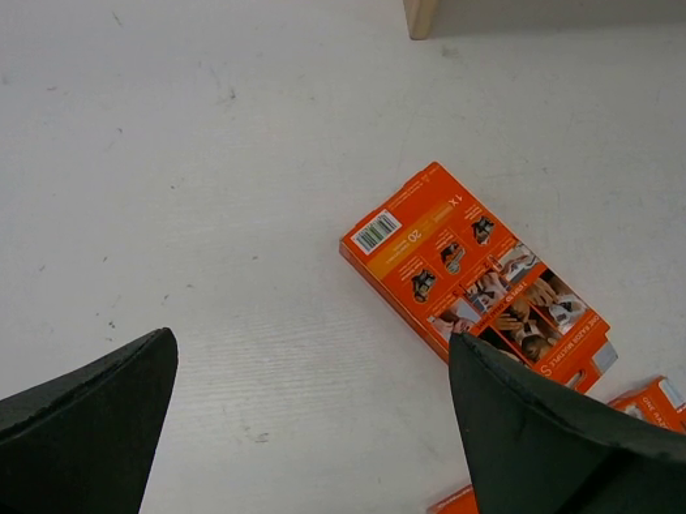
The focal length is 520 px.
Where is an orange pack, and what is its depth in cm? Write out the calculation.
Position in the image: (454, 272)
Opposite edges: (383, 205), (573, 386)
Size in the image = √((573 − 383)² + (386 − 205)²) = 262 px
Actual size ≈ 18.2 cm
Depth = focal length × actual size ÷ size in the image = 520 × 18.2 ÷ 262 = 36.1 cm
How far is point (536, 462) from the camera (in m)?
0.088
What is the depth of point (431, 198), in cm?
37.8
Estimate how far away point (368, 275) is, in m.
0.366
